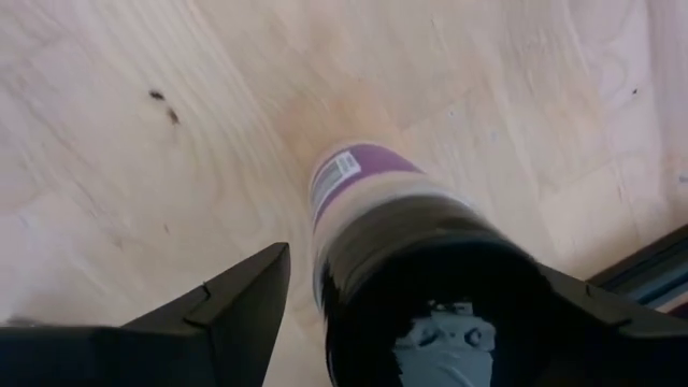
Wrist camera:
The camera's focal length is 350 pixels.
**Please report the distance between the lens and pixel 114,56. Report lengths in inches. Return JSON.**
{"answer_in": 5.4}

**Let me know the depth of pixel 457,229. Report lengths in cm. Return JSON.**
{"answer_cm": 6.6}

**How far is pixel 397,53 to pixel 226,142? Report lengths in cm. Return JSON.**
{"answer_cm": 8.5}

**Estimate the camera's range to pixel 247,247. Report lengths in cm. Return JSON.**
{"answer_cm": 17.0}

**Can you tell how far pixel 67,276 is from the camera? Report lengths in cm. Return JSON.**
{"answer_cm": 16.2}

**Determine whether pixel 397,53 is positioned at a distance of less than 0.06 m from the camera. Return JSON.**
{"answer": false}

